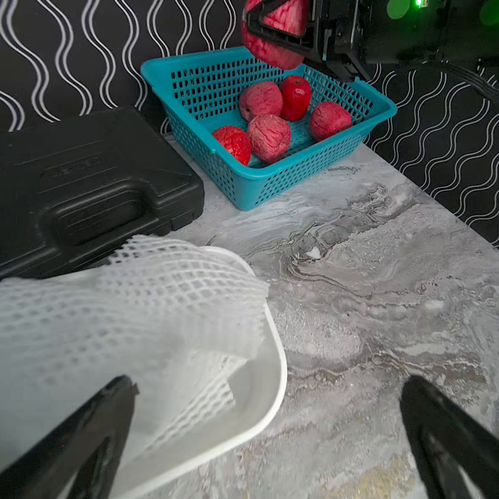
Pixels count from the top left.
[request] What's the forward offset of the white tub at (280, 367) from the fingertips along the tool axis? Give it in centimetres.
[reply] Looks like 10.1 cm.
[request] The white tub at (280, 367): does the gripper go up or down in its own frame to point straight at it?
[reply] Shift down.
